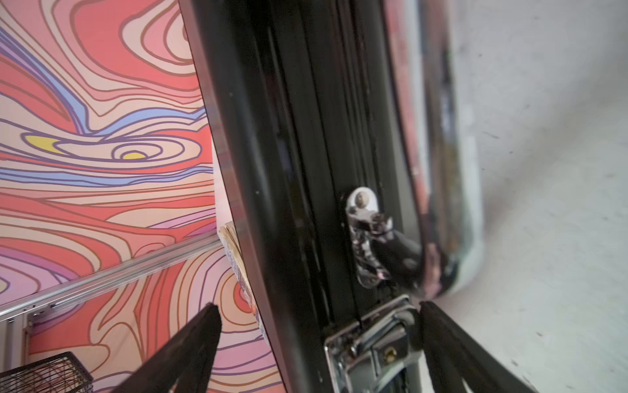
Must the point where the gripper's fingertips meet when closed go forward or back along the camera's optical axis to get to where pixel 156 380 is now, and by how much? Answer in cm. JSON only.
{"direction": "back", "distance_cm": 3.3}

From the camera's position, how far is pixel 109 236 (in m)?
0.47

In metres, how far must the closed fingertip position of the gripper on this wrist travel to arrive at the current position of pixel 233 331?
0.50

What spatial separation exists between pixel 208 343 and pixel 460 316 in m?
0.15

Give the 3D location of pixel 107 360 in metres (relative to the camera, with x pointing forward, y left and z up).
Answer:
(0.410, 0.388, -0.292)

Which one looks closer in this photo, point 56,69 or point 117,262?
point 56,69

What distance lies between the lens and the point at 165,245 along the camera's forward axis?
1.876ft

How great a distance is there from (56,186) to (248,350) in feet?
1.48

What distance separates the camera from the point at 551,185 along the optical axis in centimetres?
9.6

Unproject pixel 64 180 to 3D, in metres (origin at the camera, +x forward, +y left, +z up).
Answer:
(0.372, 0.425, 0.020)

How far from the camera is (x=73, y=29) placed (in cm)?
29.1

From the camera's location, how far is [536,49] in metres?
0.09

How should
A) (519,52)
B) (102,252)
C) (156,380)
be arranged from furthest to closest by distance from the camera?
1. (102,252)
2. (519,52)
3. (156,380)

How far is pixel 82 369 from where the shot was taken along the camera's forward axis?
13.12 inches

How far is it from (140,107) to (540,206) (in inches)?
20.27

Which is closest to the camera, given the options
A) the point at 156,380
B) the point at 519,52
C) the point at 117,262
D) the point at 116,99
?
the point at 156,380

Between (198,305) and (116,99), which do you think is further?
(198,305)

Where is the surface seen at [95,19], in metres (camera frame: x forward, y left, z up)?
(0.296, 0.298, 0.220)

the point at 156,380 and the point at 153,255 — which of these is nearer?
the point at 156,380

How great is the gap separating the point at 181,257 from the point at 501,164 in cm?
68.1

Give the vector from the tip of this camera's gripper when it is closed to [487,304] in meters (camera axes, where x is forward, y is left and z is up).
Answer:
(0.033, -0.100, -0.010)

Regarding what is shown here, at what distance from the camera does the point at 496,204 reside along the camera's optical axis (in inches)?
4.43

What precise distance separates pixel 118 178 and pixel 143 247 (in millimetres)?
191

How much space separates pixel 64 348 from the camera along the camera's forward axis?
40.8cm

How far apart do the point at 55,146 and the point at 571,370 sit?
1.962ft

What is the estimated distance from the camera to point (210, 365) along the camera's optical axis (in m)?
0.09

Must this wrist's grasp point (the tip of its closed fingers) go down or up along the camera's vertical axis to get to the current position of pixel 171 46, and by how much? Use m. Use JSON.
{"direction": "up", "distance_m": 0.276}
